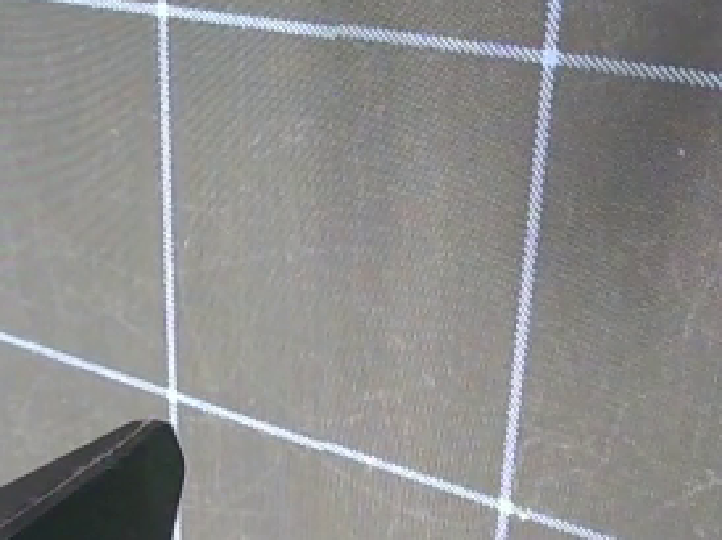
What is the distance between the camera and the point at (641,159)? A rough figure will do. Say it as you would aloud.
Twenty-one centimetres

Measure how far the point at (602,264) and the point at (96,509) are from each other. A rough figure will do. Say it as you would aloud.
Thirteen centimetres

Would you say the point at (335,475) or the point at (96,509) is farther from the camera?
The point at (335,475)

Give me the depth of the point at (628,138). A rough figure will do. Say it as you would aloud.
Twenty-one centimetres

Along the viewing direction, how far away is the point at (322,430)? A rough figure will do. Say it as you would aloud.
Twenty-eight centimetres

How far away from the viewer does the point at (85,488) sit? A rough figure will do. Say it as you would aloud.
Twelve centimetres

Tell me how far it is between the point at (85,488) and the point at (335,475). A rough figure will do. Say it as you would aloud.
Seventeen centimetres

